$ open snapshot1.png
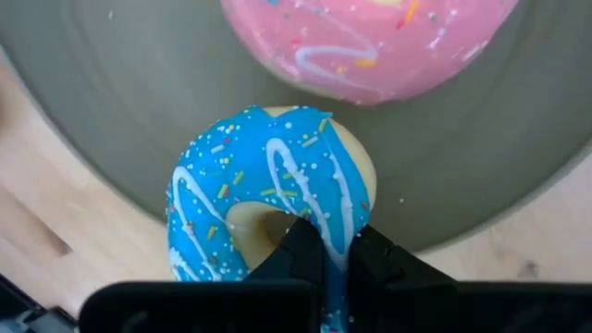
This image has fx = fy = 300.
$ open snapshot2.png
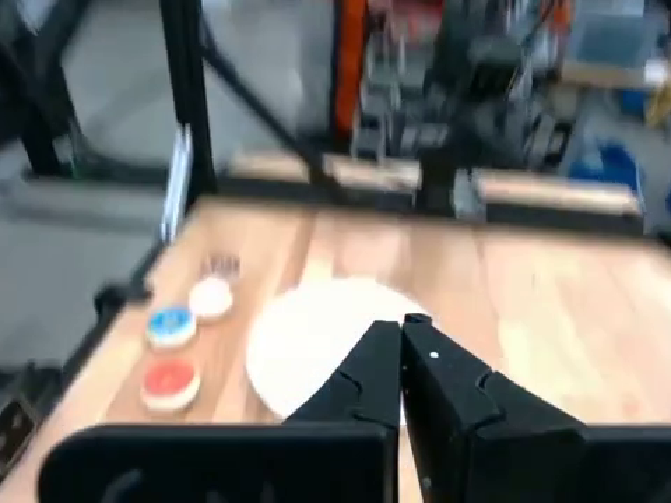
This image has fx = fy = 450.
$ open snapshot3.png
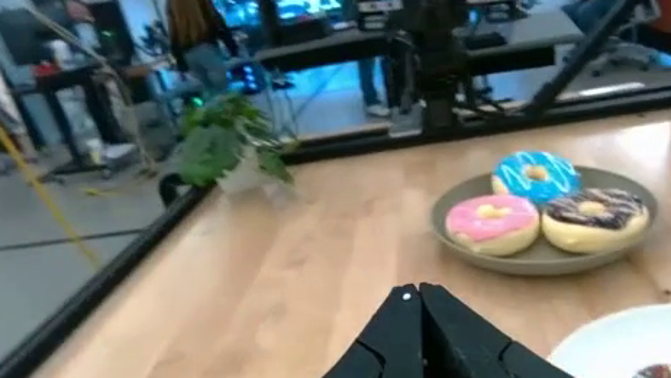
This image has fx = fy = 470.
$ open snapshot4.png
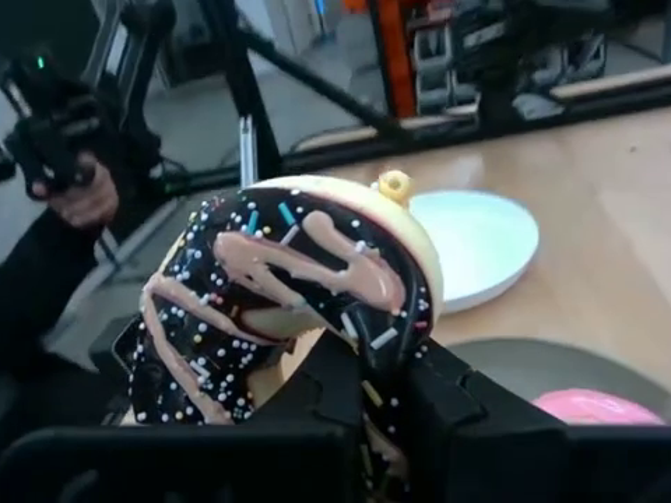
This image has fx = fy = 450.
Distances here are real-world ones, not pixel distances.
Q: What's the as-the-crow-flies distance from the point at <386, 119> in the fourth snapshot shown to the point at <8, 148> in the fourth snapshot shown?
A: Around 51.8 cm.
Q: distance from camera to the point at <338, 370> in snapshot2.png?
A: Around 7.4 cm.
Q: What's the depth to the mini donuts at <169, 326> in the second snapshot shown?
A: Around 46.1 cm.
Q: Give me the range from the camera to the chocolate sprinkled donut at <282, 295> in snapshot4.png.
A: Around 9.3 cm.
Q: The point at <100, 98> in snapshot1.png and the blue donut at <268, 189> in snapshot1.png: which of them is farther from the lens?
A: The point at <100, 98> in snapshot1.png.
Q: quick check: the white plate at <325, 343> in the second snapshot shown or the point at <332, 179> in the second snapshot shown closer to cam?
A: The white plate at <325, 343> in the second snapshot shown.
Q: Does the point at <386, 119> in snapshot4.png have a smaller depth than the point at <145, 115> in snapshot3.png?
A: Yes.
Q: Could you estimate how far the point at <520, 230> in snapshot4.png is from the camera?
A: Around 40.6 cm.
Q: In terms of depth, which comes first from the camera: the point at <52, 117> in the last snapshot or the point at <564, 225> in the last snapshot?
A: The point at <564, 225> in the last snapshot.
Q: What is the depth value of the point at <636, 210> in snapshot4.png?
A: Around 41.9 cm.
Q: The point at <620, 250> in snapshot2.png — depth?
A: Around 63.8 cm.
